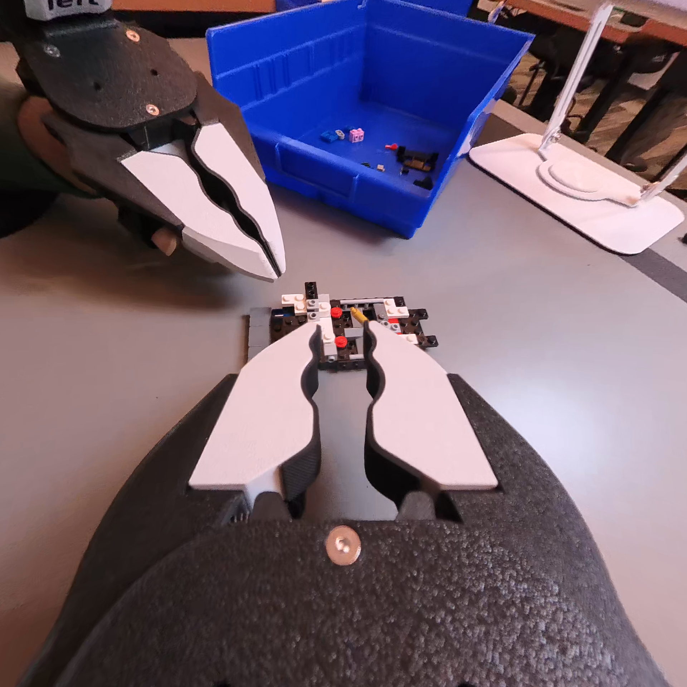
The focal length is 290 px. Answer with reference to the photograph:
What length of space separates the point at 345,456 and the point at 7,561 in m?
0.154

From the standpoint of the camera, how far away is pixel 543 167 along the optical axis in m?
0.359

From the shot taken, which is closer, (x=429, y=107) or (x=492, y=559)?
(x=492, y=559)

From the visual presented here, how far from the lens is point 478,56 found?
13.69 inches

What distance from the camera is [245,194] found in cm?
17.1

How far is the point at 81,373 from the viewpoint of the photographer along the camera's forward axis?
0.565ft

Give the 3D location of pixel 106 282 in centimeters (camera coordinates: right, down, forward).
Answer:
(-17.2, -4.4, 20.9)

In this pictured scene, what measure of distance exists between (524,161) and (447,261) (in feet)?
0.793

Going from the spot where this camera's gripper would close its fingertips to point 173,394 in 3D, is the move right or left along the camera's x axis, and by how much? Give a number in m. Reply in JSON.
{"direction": "left", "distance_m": 0.101}

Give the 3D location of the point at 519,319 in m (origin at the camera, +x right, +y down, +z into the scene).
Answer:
(0.140, -0.019, 0.231)

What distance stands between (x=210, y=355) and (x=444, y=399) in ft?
0.506

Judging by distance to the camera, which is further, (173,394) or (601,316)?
(601,316)

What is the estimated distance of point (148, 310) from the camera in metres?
0.200

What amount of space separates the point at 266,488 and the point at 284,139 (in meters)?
0.276

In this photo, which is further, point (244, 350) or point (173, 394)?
point (244, 350)

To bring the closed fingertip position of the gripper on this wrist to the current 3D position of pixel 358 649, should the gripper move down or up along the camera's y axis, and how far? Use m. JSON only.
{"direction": "down", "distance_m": 0.050}

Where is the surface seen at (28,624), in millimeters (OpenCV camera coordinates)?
(-126, 113, 115)

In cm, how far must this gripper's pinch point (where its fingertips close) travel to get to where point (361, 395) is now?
5.7

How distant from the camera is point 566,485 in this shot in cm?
16.5

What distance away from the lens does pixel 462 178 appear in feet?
1.122

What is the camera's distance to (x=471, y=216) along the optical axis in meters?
0.301

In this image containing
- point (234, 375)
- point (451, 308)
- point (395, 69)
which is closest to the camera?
point (234, 375)

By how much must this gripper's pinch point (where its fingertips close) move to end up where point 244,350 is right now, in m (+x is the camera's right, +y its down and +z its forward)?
(-0.066, 0.013, 0.047)

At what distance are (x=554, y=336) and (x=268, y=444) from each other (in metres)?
0.241

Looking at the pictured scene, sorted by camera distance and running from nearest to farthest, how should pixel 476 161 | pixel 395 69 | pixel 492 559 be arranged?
pixel 492 559, pixel 476 161, pixel 395 69

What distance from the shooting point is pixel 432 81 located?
1.257 feet

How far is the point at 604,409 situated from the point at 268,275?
23.9 centimetres
